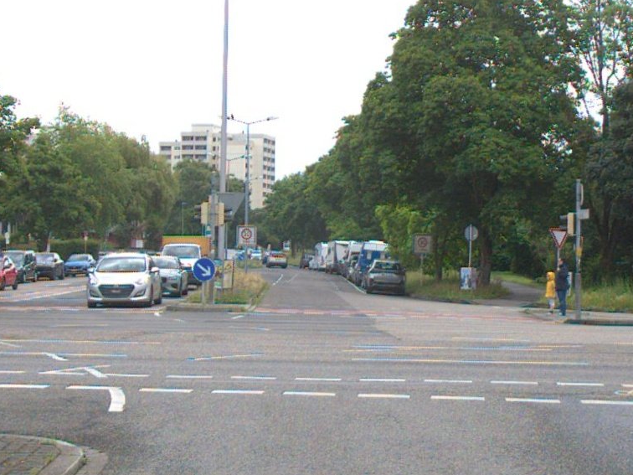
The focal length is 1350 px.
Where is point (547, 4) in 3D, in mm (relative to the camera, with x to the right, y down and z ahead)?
(9958, -9545, 58251)

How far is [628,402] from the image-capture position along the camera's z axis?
12495mm

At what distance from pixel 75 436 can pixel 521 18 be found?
5028 centimetres

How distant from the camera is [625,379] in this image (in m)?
14.9

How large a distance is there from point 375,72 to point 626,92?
12.2 m

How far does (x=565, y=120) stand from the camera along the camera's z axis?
5584 cm

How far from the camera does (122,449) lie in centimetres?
962

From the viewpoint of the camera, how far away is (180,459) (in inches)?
360

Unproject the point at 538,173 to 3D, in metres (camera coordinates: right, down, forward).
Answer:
(9.03, -2.44, 54.73)

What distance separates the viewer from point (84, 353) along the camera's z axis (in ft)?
61.0

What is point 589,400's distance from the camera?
1254cm

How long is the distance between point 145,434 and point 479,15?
49.8 metres

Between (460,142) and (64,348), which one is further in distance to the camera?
(460,142)

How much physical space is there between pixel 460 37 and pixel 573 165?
7044mm

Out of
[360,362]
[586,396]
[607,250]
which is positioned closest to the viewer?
[586,396]

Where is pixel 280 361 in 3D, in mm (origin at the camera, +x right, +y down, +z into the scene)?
(-475, 1532, 17494)

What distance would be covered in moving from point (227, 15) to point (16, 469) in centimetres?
3556

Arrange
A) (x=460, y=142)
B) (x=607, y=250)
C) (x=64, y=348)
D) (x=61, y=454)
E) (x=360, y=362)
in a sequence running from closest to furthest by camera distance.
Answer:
(x=61, y=454)
(x=360, y=362)
(x=64, y=348)
(x=460, y=142)
(x=607, y=250)

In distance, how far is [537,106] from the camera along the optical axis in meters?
55.1

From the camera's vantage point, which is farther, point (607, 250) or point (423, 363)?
point (607, 250)

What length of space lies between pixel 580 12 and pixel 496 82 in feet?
22.8

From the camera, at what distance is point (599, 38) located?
54577mm

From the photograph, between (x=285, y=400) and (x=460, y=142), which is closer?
(x=285, y=400)
